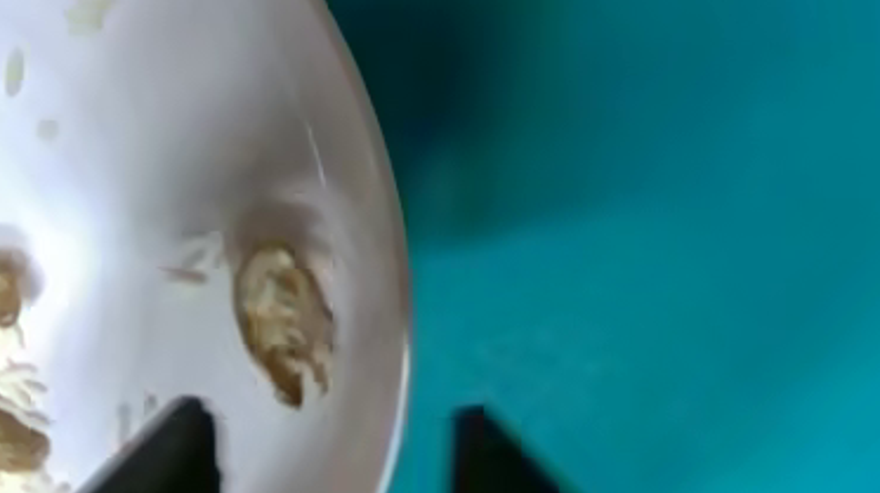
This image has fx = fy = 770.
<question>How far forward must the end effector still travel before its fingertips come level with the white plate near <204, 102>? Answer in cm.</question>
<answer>2.4 cm.</answer>
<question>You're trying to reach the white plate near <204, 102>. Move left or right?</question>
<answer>Left.</answer>
